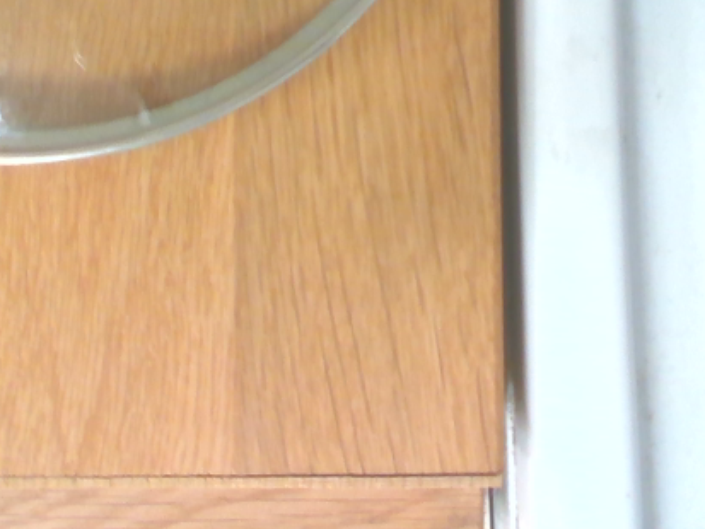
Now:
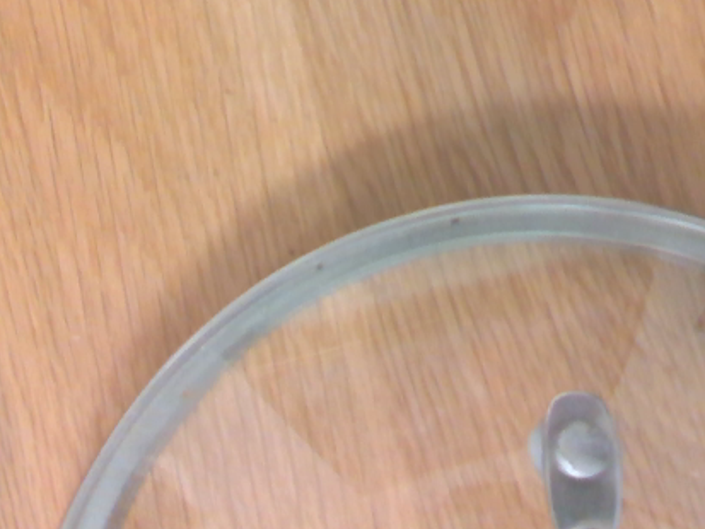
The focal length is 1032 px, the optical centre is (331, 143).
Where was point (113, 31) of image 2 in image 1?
out of view
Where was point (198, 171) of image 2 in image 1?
out of view
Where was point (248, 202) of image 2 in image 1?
out of view
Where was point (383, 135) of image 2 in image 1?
out of view
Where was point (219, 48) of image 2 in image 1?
out of view
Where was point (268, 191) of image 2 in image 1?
out of view
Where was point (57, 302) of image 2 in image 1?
out of view
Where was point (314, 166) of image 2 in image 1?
out of view
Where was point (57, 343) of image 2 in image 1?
out of view
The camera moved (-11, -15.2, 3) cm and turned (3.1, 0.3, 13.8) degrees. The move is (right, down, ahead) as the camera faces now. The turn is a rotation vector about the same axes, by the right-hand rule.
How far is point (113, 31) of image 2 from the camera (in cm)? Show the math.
Same point in image 1: out of view, so can't triangulate
Depth ~ 19.1 cm
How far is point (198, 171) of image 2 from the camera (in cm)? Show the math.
Same point in image 1: out of view, so can't triangulate
Depth ~ 18.8 cm
